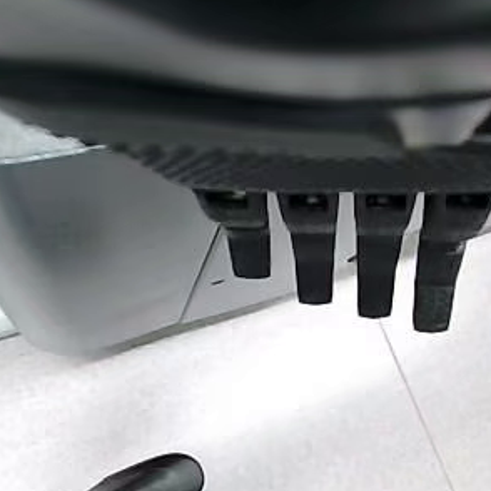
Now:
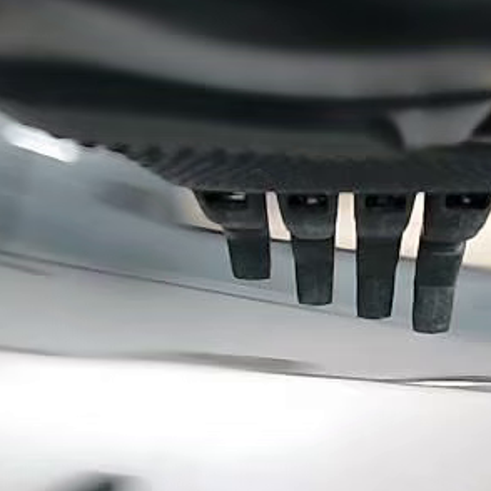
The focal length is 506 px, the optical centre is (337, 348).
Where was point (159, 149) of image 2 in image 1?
on the gripper
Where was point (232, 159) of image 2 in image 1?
on the gripper
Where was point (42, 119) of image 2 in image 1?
on the gripper
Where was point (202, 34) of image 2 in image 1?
on the gripper
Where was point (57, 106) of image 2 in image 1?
on the gripper
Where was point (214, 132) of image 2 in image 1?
on the gripper
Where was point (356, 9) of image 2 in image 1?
on the gripper
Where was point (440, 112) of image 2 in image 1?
on the gripper
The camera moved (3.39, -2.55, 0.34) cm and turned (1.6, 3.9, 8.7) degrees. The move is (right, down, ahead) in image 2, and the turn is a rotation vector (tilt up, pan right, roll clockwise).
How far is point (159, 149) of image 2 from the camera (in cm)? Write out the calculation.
Match in image 1: it moves with the camera, so can't triangulate
Depth ≈ 6.3 cm
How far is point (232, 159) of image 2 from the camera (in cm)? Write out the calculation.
Match in image 1: it moves with the camera, so can't triangulate
Depth ≈ 6.9 cm
